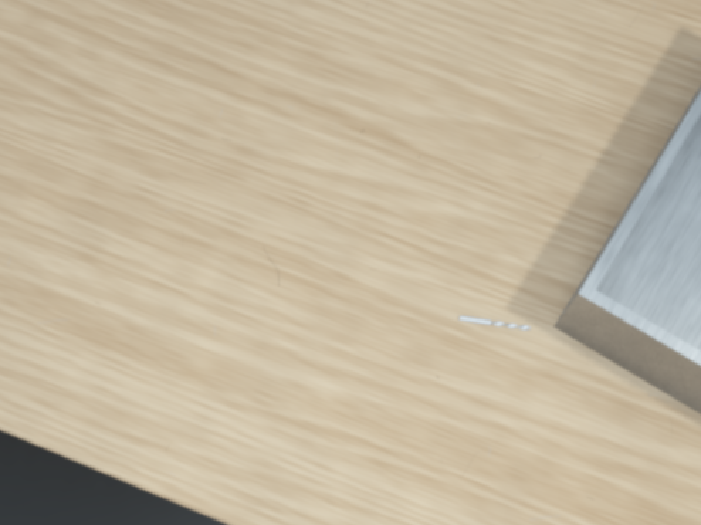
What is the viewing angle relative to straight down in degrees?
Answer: 19
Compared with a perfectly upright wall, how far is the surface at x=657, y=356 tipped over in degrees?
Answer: 0
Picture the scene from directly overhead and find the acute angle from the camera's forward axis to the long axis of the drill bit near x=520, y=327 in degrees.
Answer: 77
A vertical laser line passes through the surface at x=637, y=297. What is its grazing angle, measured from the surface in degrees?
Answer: 90
